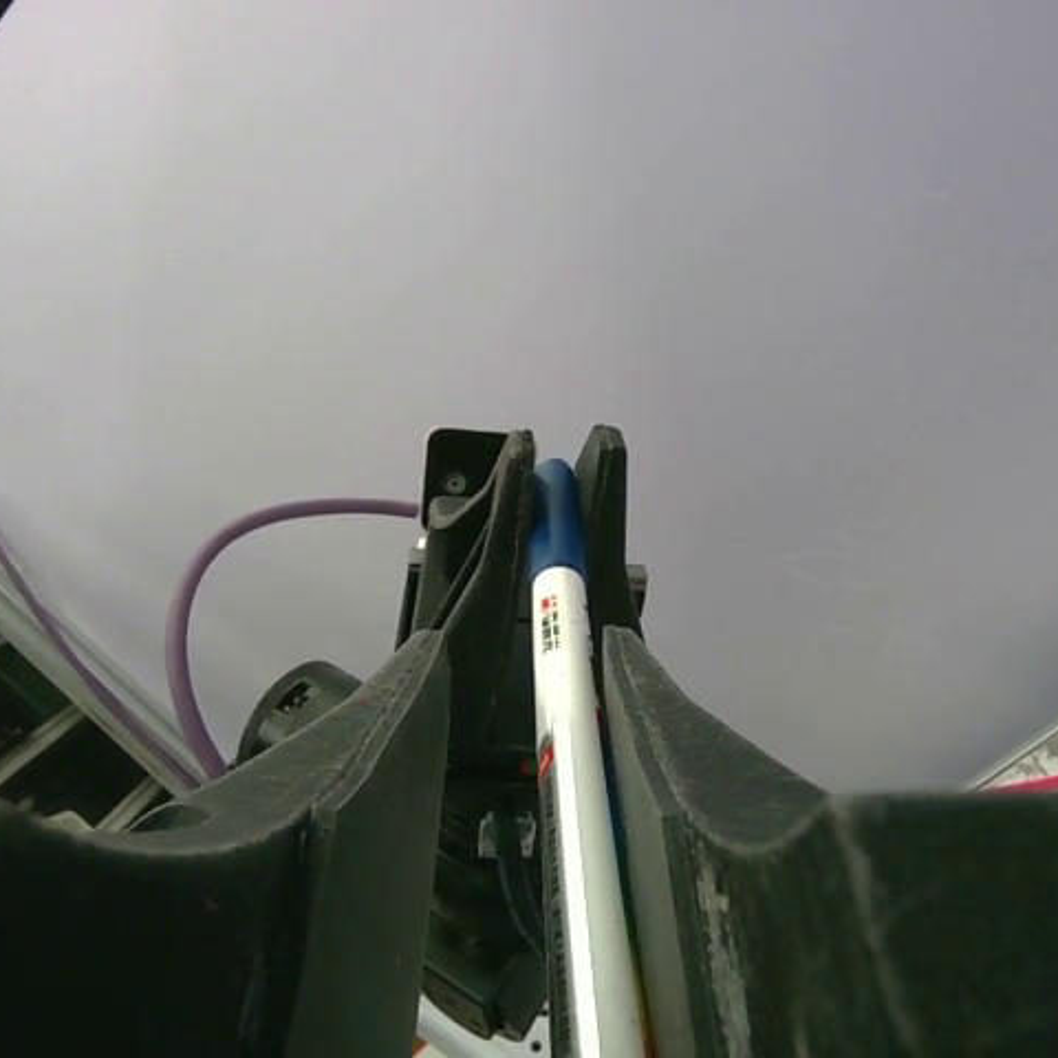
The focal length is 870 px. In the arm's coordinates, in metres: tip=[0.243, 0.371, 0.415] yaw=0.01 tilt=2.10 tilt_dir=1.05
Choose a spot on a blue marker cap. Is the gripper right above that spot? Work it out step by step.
Blue marker cap: pixel (556, 541)
Where the gripper would land: (534, 659)
Gap right in the image ~ 0.014 m
Gap up in the image ~ 0.029 m
Image right, in the arm's axes = (cos(yaw), sin(yaw)) = (cos(0.01), sin(0.01)) = (1.000, 0.010)
Image up, in the arm's axes = (-sin(yaw), cos(yaw)) = (-0.010, 1.000)
Move = gap right * image right + gap up * image up = 0.014 * (1.000, 0.010) + 0.029 * (-0.010, 1.000) = (0.014, 0.029) m
Target = tip + move = (0.243, 0.371) + (0.014, 0.029) = (0.257, 0.400) m
Distance to move = sqrt(0.014**2 + 0.029**2) = 0.032 m
Lined up (within 0.02 m)? 0.032 >= 0.02, so no
